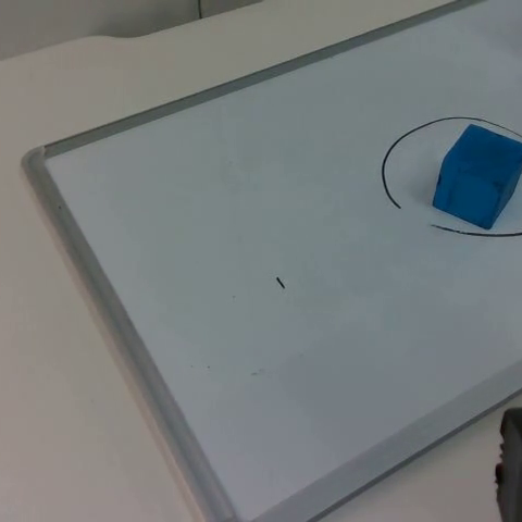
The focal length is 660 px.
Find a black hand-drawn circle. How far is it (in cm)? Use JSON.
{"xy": [451, 119], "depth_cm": 60.4}
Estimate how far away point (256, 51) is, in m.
0.685
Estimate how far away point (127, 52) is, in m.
0.685
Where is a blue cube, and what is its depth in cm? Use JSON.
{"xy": [483, 165], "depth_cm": 48.5}
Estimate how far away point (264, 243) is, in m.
0.511
